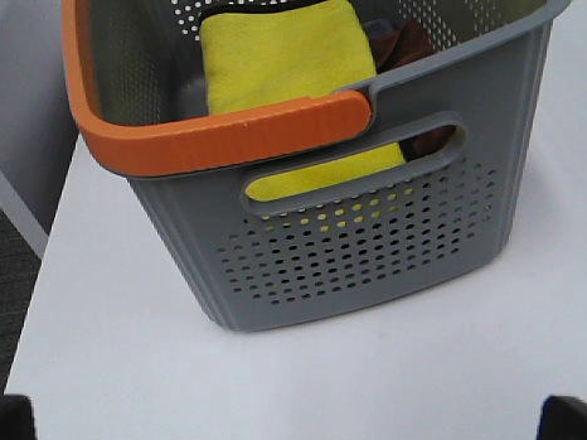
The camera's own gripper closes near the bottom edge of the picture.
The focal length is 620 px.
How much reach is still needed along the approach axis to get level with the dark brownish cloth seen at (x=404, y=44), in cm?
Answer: 42.9 cm
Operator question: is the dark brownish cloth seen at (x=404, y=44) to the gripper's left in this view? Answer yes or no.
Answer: no
